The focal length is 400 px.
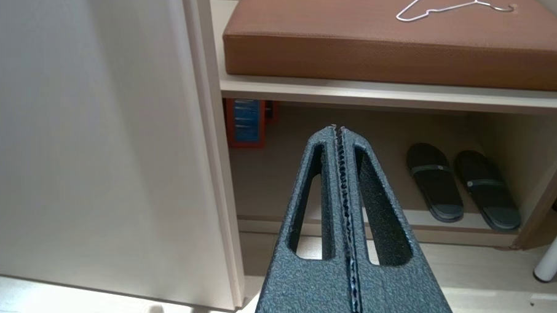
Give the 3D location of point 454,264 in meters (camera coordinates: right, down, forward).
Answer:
(0.422, 0.262, 0.936)

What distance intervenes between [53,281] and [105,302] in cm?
13.6

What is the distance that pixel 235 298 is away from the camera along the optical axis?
830 millimetres

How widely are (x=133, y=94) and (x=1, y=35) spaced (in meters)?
0.173

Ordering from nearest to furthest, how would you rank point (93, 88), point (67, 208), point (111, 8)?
point (111, 8) → point (93, 88) → point (67, 208)

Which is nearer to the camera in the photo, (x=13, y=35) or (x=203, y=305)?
(x=13, y=35)

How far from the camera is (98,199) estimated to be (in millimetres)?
696

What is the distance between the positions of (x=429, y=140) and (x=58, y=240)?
0.996 m

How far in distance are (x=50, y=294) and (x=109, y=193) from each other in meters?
0.403

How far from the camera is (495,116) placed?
1.072 metres

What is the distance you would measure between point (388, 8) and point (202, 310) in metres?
0.760

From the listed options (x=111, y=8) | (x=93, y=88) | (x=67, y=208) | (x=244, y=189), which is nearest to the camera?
(x=111, y=8)

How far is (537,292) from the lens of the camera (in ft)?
2.862

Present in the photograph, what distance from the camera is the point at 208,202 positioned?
0.647 metres

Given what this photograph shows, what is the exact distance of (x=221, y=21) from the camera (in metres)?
0.987

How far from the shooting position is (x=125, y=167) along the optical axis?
63.1 cm

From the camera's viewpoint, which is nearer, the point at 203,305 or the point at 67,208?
the point at 67,208

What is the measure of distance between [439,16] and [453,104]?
0.663 ft

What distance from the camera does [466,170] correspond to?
1.047 meters

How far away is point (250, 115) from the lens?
1.159 m

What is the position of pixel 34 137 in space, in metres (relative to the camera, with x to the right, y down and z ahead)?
(-0.377, -0.029, 0.625)

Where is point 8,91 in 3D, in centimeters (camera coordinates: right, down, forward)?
(-38.2, -9.2, 57.5)

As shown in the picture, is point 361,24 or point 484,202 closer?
point 361,24
